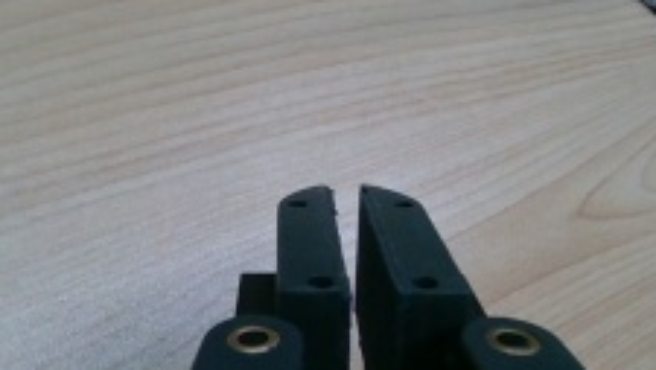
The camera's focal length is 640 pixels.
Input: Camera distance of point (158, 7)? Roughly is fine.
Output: 19 cm
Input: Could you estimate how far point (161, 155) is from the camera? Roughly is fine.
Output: 16 cm
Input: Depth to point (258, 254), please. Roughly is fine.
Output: 15 cm
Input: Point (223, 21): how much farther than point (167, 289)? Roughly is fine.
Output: 6 cm
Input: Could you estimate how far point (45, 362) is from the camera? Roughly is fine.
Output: 12 cm
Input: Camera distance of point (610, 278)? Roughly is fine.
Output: 18 cm
